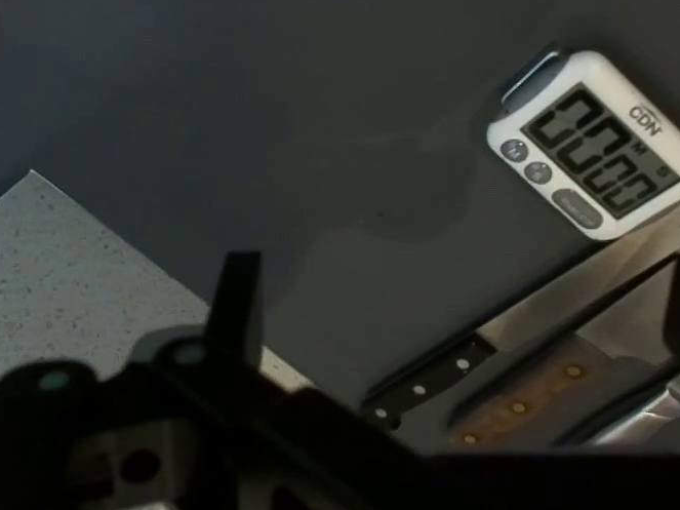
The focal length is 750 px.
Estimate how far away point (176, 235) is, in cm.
45.9
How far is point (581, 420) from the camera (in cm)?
43.5
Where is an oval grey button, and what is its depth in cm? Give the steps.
Pixel: (573, 203)
Edges: (557, 190), (599, 226)
Size in the image = sqrt((599 - 557)^2 + (226 - 190)^2) = 55 px
Actual size: about 2.5 cm
Distance from the camera = focal length * actual size / size in the image = 750 * 2.5 / 55 = 34.1 cm
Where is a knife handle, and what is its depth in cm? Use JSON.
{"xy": [568, 370], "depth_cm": 41.1}
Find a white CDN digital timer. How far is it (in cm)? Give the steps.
Pixel: (583, 136)
Edges: (521, 77), (659, 211)
Size in the image = sqrt((659 - 521)^2 + (211 - 77)^2) = 192 px
Actual size: about 8.4 cm
Distance from the camera = focal length * actual size / size in the image = 750 * 8.4 / 192 = 32.8 cm
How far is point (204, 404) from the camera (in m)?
0.103
